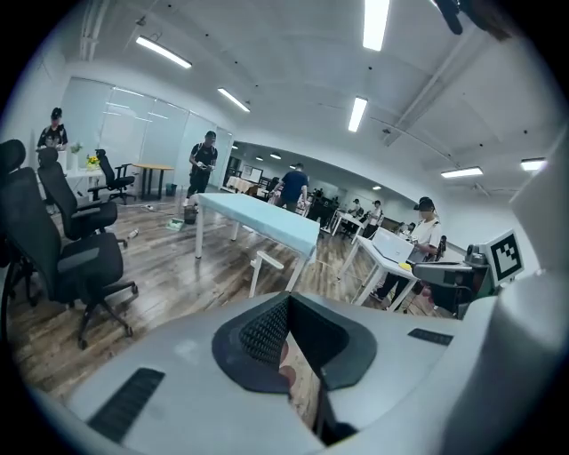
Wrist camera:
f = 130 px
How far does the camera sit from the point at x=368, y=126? Estimated at 304cm.
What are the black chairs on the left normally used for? Sitting at a desk
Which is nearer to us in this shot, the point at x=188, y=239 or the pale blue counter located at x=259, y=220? The pale blue counter located at x=259, y=220 is the nearer one.
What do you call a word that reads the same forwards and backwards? A palindrome
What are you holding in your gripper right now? Nothing that I can see
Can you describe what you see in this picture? A fisheye view of a bright, open office-like room with a wood-look floor, black office chairs on the left, a table with a light blue top in the middle, and several people standing around.
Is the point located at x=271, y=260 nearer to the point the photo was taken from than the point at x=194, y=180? yes
